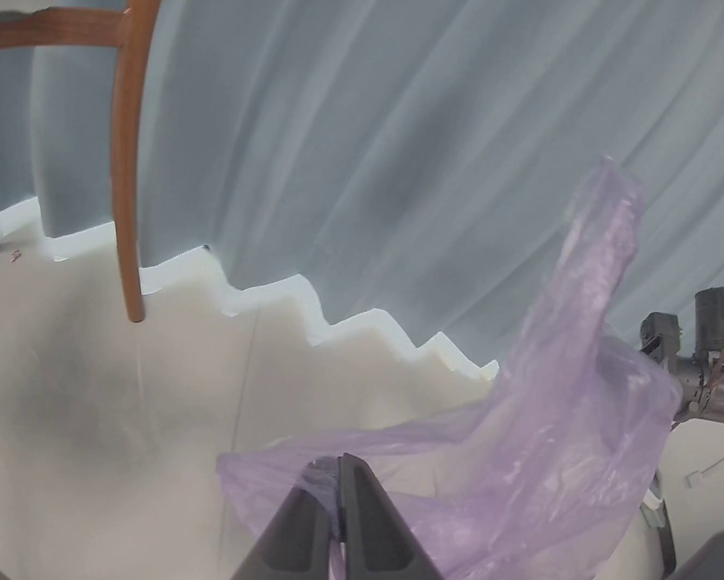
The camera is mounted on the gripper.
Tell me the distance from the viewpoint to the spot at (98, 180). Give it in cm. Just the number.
27.3
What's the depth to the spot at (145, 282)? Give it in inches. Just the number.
15.8
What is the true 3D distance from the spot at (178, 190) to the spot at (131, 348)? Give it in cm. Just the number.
23.8
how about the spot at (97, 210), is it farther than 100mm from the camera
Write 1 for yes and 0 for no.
1
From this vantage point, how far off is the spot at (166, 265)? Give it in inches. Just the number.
17.5
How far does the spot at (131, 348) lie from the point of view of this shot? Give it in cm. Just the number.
32.0
